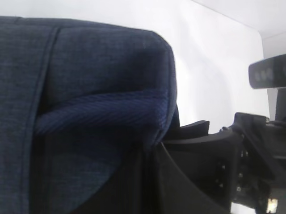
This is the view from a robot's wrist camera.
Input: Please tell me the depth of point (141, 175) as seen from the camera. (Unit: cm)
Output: Its depth is about 8.6cm.
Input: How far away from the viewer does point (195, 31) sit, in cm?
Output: 52.3cm from the camera.
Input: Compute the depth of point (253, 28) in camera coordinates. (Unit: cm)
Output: Approximately 68.5cm.
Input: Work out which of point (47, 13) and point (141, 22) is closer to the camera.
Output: That's point (47, 13).
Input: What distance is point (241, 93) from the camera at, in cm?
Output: Somewhere near 61.2cm.
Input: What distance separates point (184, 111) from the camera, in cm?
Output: I'd say 46.8cm.
